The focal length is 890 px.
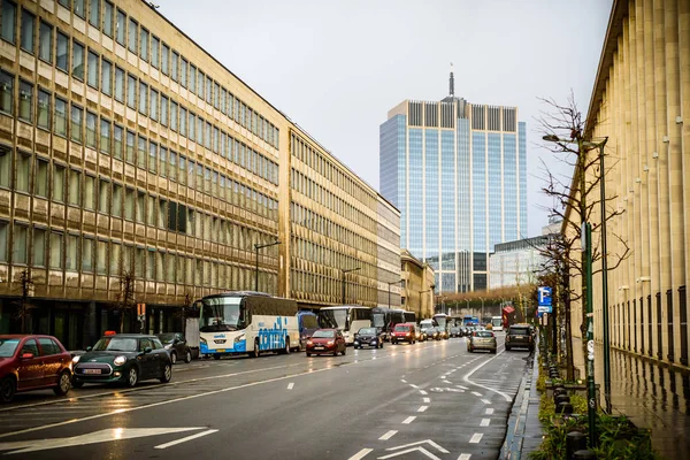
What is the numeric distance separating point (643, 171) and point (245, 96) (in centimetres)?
4058

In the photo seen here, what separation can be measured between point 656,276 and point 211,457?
35297 millimetres

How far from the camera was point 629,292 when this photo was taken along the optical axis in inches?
2146

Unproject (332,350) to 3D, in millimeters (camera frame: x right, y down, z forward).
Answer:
(-694, 6903, 51375)

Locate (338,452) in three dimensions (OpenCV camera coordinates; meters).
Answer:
(-0.09, 3.07, 12.34)

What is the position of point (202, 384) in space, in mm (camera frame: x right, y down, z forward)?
(-4228, 4604, 26625)

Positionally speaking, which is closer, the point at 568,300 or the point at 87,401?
the point at 87,401

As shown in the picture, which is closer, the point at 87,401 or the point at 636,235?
the point at 87,401

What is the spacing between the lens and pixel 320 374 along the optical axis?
32.0 m

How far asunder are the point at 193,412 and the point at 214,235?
168 feet

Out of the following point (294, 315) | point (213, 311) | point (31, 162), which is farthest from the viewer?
point (294, 315)

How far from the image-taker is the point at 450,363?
42.1 metres

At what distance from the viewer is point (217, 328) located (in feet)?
168

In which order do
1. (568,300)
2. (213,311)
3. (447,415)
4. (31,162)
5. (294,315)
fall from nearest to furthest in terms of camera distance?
(447,415), (568,300), (31,162), (213,311), (294,315)

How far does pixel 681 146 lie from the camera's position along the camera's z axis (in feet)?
120

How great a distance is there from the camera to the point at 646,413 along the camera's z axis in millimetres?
17078

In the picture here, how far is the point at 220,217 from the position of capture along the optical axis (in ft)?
229

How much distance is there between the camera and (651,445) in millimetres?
11609

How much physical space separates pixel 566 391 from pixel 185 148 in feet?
159

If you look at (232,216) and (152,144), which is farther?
(232,216)

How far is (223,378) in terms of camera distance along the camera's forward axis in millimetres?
29594

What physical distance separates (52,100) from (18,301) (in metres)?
11.3

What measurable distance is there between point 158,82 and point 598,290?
40683 mm
